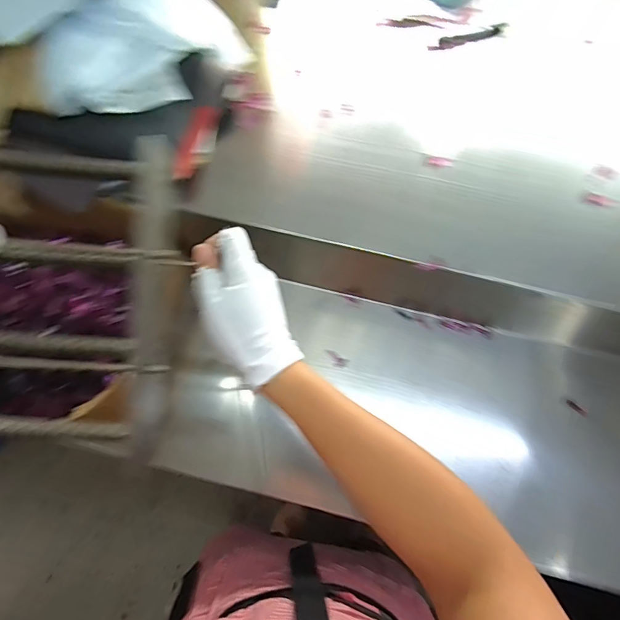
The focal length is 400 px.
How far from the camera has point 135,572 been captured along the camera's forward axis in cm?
112.6

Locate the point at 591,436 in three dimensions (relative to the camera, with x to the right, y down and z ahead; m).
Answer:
(0.801, 0.360, 1.124)

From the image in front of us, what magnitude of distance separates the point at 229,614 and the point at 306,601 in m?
0.086

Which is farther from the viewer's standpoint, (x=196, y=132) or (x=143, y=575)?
(x=143, y=575)

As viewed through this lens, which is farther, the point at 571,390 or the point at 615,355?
the point at 571,390

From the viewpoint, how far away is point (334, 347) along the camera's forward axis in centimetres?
58.8

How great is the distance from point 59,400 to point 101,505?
877 millimetres

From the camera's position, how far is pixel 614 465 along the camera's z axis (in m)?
1.038

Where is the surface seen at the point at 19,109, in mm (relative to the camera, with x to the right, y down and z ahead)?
(-314, -217, 428)

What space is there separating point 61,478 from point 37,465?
79 mm

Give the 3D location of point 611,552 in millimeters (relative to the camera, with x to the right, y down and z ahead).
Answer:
(755, 607, 990)

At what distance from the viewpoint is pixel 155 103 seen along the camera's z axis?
47.0cm

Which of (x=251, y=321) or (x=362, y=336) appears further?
(x=362, y=336)

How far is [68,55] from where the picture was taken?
42.6cm

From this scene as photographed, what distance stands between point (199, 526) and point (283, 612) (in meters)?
0.889

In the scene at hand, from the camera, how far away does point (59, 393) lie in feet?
1.636

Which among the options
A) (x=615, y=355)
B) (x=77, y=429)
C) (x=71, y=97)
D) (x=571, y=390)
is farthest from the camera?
(x=571, y=390)

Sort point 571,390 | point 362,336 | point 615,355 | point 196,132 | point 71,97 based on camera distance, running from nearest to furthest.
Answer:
point 71,97 < point 196,132 < point 362,336 < point 615,355 < point 571,390

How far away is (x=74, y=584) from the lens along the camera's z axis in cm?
112.2

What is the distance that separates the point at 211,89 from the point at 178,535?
1.169m

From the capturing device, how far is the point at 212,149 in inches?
20.50

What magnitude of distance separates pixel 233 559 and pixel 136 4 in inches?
27.58

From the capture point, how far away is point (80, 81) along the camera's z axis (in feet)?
1.417
